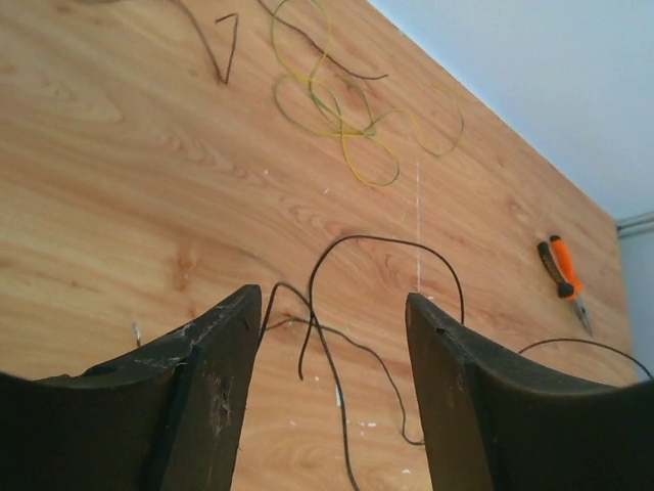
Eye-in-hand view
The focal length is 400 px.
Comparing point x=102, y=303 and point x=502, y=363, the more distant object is point x=102, y=303.
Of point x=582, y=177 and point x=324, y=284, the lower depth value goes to point x=324, y=284.
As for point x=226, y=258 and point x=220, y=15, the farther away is point x=220, y=15.
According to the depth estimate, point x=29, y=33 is 0.273 meters from the camera.
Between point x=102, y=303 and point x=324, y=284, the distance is 0.177 meters.
